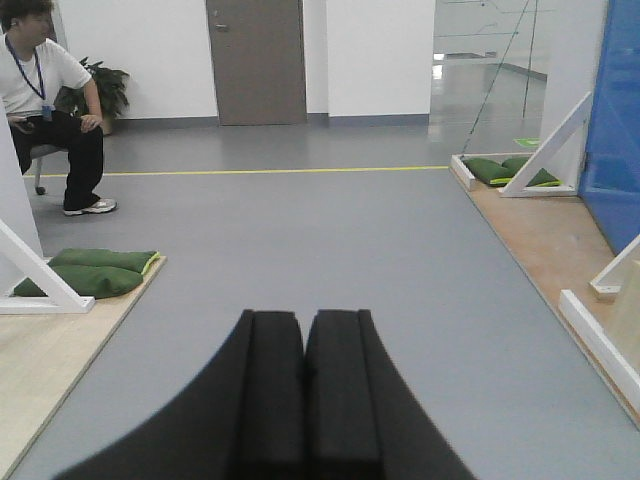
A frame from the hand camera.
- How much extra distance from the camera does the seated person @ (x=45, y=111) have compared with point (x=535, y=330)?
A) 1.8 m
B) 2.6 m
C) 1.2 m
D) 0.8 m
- D
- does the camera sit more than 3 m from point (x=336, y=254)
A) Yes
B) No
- B
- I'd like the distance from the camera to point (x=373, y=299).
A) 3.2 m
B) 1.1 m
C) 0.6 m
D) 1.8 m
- D
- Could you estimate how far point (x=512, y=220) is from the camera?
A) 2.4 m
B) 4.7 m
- A
